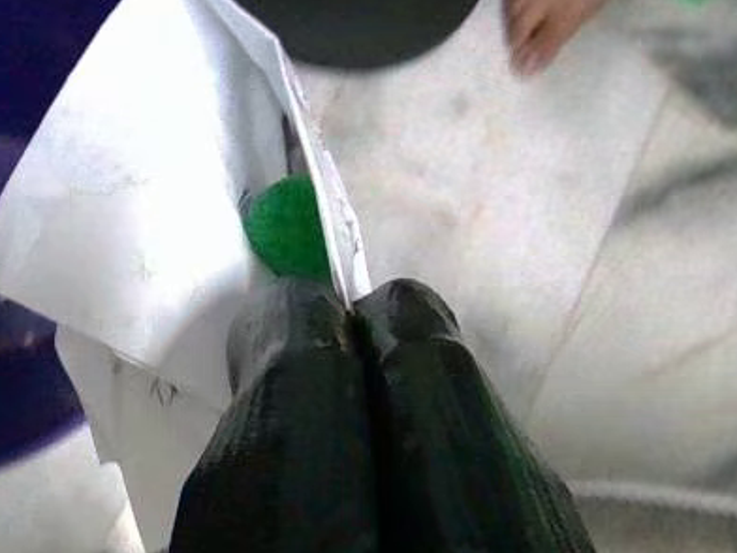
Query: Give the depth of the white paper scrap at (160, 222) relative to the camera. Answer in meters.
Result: 0.118 m
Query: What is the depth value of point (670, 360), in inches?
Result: 31.6 in
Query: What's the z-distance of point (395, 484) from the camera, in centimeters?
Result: 6.3 cm
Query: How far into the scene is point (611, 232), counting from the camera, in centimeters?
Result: 78.3 cm
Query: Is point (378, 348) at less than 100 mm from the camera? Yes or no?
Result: yes
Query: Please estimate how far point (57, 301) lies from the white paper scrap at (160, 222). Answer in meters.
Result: 0.020 m
